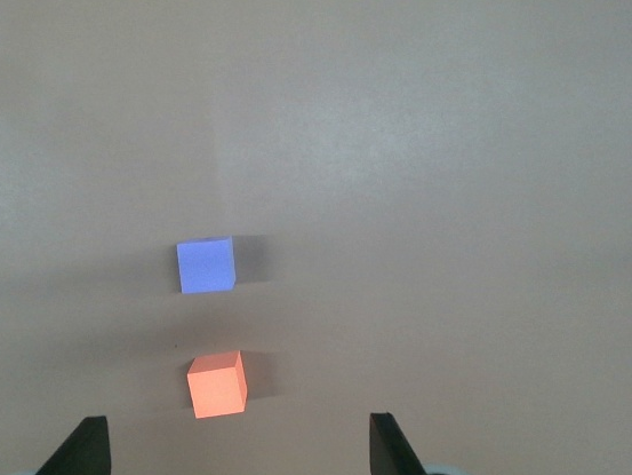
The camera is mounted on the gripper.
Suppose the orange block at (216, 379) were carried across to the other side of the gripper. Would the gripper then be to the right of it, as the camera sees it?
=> no
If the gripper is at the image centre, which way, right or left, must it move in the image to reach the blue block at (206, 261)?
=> left
